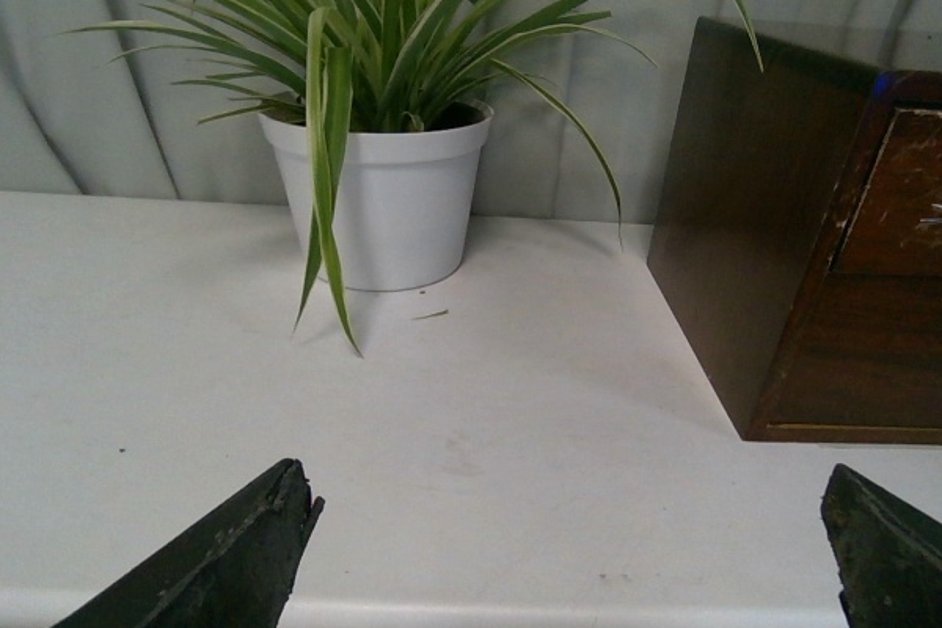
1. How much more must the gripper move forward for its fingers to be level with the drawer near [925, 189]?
Something like 0.215 metres.
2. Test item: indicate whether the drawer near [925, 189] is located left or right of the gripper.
My answer: right.
